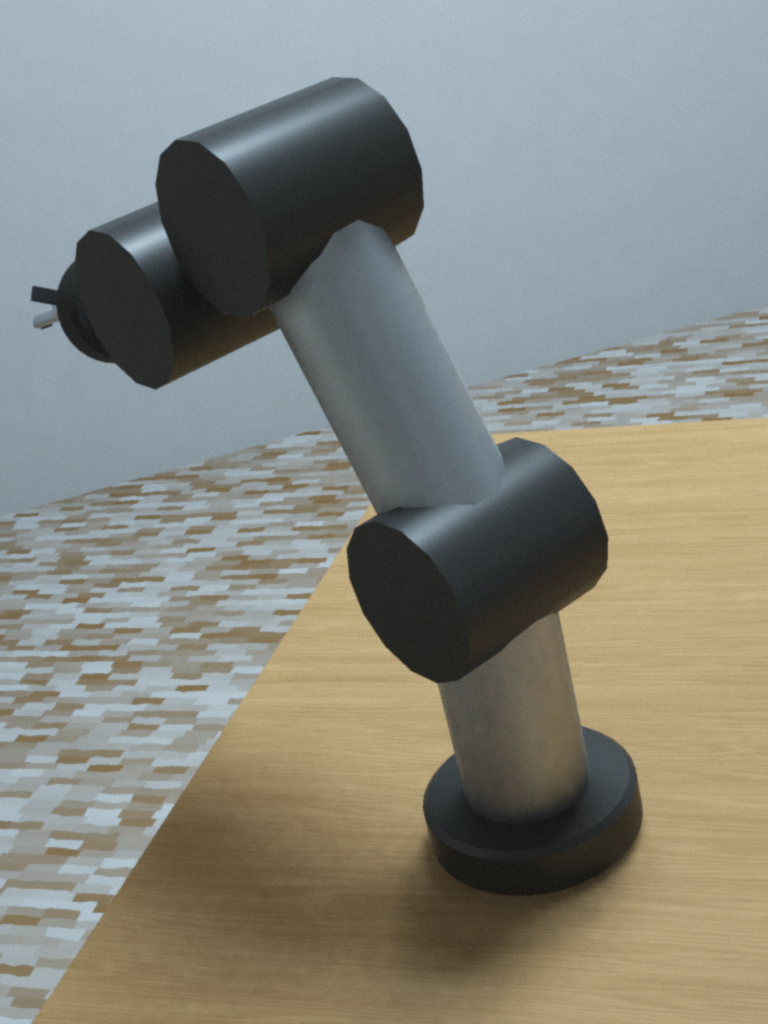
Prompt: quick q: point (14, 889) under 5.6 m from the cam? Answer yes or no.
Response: Yes

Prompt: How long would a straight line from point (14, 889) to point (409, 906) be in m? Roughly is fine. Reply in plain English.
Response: From point (14, 889) to point (409, 906) it is 1.78 m.

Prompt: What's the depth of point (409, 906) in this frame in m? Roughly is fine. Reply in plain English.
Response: From the lens, point (409, 906) is about 0.96 m away.

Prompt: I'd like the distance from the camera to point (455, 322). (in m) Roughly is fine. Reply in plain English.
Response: Measured from the camera, point (455, 322) is 3.95 m away.

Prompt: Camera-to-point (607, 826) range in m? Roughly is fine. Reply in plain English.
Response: The estimated depth of point (607, 826) from the camera is 0.94 m.

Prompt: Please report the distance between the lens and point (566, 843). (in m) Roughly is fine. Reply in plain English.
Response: From where the picture was taken, point (566, 843) is about 0.93 m away.

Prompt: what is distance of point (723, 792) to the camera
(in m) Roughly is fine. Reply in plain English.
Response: Along the camera's viewing axis, point (723, 792) is 0.99 m out.

